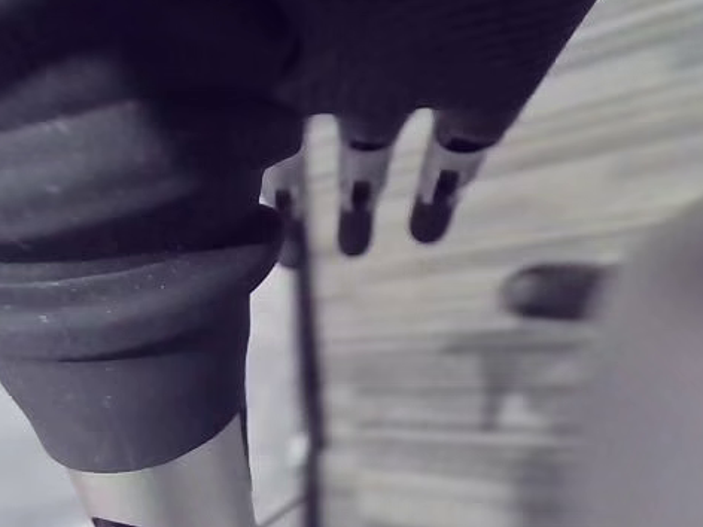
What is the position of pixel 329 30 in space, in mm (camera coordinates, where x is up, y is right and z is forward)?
(31, -3, 63)

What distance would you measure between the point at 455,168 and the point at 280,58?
9.2cm

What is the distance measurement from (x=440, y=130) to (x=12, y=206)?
95 mm

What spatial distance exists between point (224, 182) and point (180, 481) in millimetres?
45

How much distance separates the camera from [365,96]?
80mm

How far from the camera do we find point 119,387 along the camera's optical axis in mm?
55

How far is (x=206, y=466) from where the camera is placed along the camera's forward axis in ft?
0.214

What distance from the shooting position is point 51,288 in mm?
48

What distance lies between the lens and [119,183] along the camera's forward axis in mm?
42

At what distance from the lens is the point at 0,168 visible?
0.040 metres

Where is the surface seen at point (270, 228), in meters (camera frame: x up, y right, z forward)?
(0.005, -0.012, 0.064)

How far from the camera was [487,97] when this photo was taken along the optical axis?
0.089 meters

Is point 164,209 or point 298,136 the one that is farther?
point 298,136

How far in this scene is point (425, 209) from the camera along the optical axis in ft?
0.605

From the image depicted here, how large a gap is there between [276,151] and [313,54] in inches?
0.59

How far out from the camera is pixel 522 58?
0.080m

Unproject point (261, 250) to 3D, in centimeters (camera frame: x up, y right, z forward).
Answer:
(0.2, -1.2, 6.2)

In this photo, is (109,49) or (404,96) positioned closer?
(109,49)

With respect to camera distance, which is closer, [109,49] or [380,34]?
[109,49]
